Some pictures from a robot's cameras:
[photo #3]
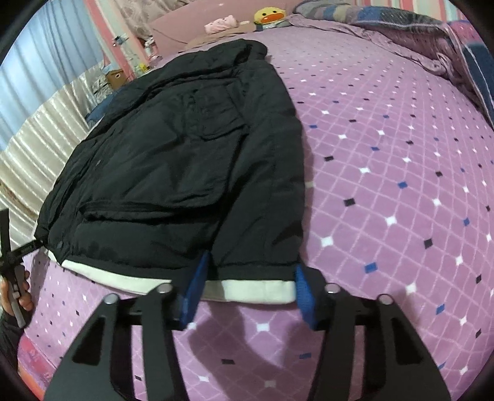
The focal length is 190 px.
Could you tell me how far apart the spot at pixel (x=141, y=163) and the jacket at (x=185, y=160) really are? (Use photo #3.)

37 mm

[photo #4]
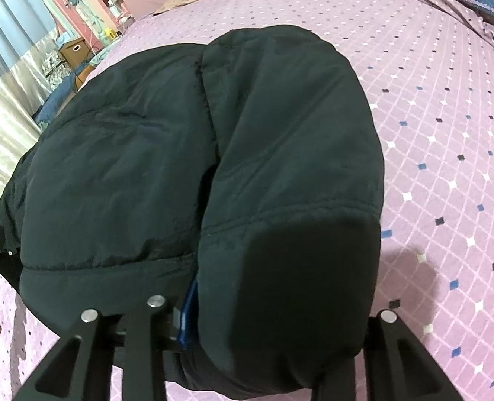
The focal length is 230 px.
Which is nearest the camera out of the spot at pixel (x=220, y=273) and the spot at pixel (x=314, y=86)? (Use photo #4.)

The spot at pixel (x=220, y=273)

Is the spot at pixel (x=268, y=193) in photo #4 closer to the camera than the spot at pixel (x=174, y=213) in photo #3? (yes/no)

Yes

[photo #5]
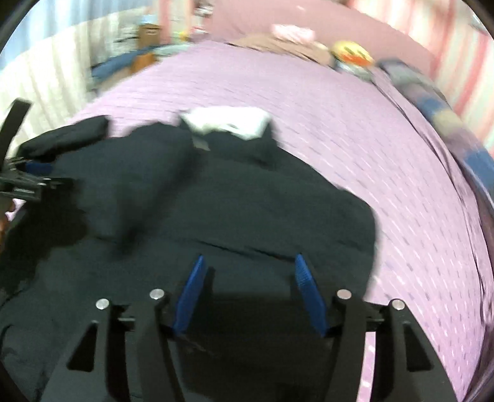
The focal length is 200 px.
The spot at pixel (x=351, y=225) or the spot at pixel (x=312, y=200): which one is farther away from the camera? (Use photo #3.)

The spot at pixel (x=312, y=200)

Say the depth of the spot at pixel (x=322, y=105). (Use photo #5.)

525 mm

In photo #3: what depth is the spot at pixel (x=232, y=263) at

114 mm

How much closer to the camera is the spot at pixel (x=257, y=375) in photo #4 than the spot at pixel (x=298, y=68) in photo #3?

237 mm

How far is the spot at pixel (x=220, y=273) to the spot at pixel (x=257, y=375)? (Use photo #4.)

44 mm

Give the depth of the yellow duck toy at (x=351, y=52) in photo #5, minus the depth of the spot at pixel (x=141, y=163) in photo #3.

800 mm

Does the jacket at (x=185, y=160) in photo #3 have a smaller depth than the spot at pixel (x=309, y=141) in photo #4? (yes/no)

No

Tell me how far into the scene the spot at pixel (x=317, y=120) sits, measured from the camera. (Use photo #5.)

459 mm

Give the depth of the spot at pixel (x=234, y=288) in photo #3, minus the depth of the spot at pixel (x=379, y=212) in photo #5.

-191 mm

